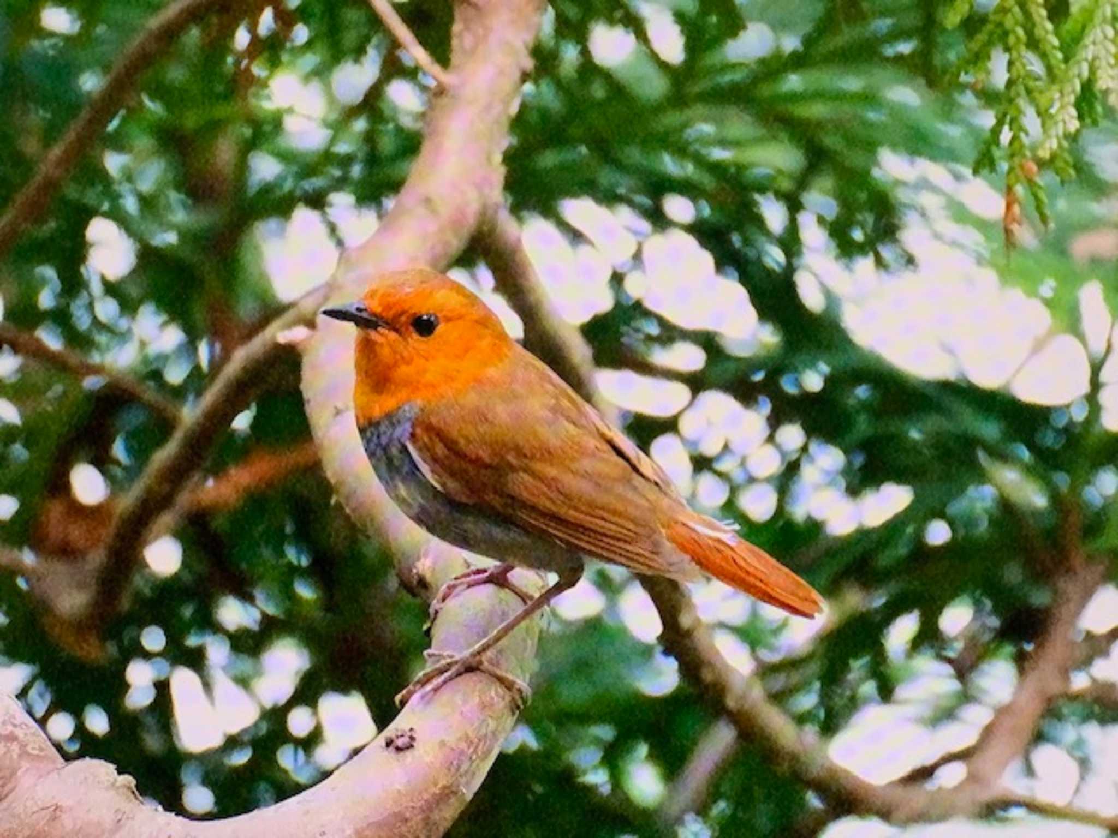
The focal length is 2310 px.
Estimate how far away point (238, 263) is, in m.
0.694
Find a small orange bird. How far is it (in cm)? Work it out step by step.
Position in the image: (520, 460)
Opposite edges: (322, 313), (812, 615)
Size in pixels = √((812 − 322)² + (615 − 313)²) = 576 px
Real size ≈ 13.5 cm
Distance = focal length × real size / size in pixels = 2310 × 13.5 / 576 = 54.1 cm
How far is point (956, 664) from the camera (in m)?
0.690
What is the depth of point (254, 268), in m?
0.697
